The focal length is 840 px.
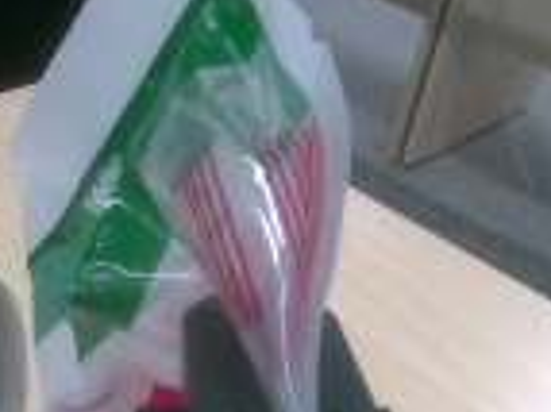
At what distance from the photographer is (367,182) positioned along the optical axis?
71.19 inches

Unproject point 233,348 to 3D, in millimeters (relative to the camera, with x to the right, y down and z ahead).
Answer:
(-5, 16, 95)

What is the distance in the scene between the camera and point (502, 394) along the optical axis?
1.446 feet

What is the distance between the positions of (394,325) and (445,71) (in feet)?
4.494

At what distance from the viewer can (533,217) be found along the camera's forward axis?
181.2 cm

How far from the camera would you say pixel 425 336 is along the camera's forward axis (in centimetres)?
46.8

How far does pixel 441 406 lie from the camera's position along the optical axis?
1.394 feet

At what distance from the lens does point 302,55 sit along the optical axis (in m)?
0.107

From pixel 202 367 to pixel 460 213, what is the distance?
68.05 inches

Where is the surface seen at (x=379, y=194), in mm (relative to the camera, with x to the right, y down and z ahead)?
(208, -20, 1779)

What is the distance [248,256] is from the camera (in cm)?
9.4

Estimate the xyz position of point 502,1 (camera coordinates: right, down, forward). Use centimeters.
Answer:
(40.8, -36.8, 164.6)

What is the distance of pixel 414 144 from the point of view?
1.844m

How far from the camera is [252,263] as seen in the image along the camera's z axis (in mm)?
93
